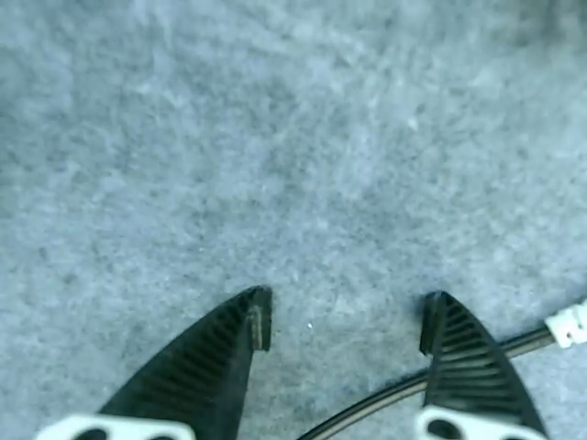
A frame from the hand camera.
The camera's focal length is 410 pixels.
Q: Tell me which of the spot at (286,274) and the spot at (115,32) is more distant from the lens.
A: The spot at (286,274).
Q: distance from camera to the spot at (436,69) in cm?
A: 10.3 cm.
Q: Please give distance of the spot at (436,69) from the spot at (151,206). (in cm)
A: 8.5 cm.
